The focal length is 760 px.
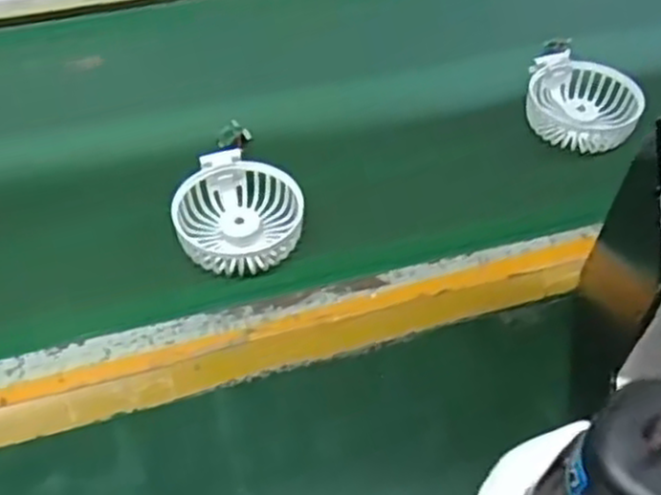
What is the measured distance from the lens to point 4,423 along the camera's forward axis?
43.7 cm

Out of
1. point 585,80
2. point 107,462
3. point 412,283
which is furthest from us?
point 585,80

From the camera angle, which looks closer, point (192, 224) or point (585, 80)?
point (192, 224)

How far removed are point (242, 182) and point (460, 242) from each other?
2.146ft

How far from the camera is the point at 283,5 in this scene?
0.989 m

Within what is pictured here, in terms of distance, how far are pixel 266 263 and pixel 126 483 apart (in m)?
0.169

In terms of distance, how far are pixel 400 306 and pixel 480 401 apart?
0.267ft

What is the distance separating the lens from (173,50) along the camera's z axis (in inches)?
36.72

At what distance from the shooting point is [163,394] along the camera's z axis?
450 mm

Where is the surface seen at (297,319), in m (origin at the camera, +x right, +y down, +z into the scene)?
(-0.021, 0.046, 0.489)

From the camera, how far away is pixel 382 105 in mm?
1078

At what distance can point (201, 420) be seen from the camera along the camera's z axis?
1.441 ft

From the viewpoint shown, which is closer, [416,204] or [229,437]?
[229,437]

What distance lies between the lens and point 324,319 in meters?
0.489

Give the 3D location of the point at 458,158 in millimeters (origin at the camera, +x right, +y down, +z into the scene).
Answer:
(187, -130, 1117)

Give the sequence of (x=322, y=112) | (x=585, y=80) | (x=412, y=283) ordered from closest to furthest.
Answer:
(x=412, y=283), (x=585, y=80), (x=322, y=112)

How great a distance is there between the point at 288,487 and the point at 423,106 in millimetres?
764

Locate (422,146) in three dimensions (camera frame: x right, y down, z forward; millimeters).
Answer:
(133, -146, 1111)

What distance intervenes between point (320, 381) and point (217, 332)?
74mm

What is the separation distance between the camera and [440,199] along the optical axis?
113.4 centimetres

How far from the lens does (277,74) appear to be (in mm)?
1025

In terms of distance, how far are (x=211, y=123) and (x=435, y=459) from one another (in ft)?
2.261

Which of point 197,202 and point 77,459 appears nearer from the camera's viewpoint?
point 77,459
